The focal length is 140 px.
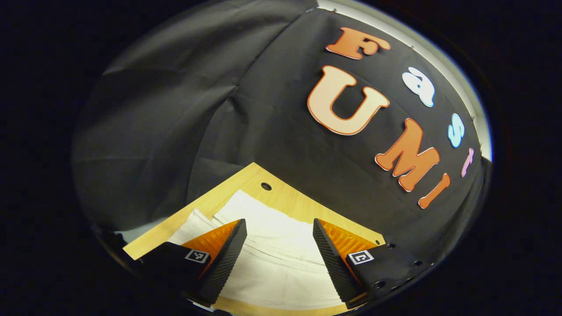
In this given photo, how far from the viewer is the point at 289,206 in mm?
623

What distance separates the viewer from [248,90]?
575 mm

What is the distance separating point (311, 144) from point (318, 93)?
27.0 cm

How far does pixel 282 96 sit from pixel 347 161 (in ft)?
1.507

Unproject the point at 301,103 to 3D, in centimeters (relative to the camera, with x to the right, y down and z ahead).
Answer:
(9.4, -29.4, 57.6)

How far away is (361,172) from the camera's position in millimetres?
607

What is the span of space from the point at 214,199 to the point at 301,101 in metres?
0.570

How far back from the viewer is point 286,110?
2.004ft

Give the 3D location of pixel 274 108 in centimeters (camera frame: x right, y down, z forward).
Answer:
(-3.1, -28.5, 62.2)

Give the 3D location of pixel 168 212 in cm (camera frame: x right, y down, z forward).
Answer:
(-71.3, 36.5, 62.3)

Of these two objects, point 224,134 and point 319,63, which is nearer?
point 319,63

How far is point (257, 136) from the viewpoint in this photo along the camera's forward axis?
2.305 ft

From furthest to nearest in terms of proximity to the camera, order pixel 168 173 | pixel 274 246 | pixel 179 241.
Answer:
pixel 168 173 → pixel 274 246 → pixel 179 241

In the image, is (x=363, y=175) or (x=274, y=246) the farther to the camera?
(x=363, y=175)

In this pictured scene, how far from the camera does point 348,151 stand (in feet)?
1.947

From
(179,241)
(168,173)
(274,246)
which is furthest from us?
(168,173)

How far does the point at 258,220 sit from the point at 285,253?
16.4cm

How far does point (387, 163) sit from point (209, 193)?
2.529 feet

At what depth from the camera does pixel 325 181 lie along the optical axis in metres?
0.700

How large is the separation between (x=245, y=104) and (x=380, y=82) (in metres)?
0.643

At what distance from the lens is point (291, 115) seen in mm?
615

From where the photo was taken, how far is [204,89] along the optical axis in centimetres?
45.6

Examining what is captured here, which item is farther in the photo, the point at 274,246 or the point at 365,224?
the point at 365,224
